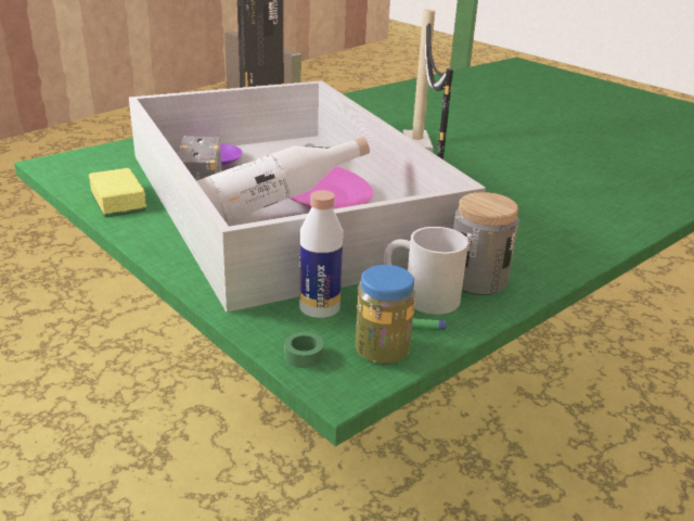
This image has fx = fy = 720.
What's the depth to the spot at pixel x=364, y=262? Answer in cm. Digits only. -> 102.2
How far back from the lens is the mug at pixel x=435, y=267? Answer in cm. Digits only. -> 94.0
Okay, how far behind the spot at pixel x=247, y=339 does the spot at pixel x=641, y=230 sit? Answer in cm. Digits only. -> 32.0
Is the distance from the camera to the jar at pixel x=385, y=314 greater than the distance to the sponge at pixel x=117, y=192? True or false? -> False.
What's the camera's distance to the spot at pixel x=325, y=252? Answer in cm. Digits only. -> 90.9
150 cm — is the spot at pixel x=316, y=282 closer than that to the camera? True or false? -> True.
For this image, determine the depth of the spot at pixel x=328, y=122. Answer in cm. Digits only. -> 150.6
